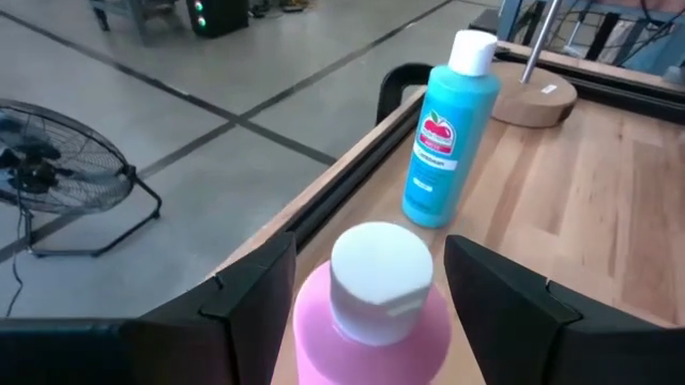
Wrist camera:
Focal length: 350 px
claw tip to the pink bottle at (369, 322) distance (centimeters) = 2.6
